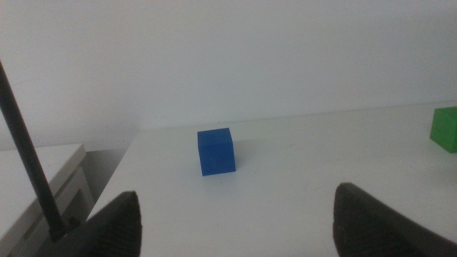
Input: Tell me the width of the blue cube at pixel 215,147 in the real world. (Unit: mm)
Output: 49
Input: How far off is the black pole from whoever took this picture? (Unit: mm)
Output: 387
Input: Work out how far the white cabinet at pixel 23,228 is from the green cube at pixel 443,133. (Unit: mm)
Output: 614
